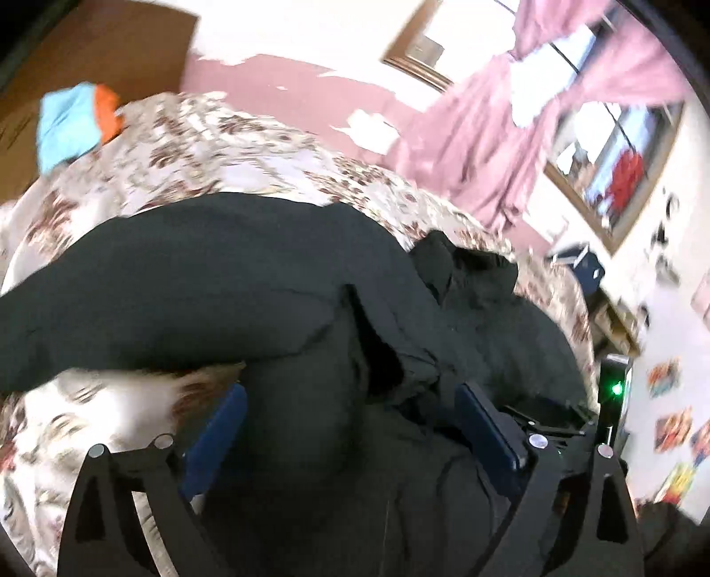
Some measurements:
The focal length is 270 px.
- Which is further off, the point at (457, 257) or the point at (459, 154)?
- The point at (459, 154) is further.
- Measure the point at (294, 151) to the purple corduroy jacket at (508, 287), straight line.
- I can't find the purple corduroy jacket in this picture.
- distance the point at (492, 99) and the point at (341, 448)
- Just about 128.7cm.
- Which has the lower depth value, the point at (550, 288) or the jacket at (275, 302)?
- the jacket at (275, 302)
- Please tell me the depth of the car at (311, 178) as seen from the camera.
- This photo doesn't show any car.
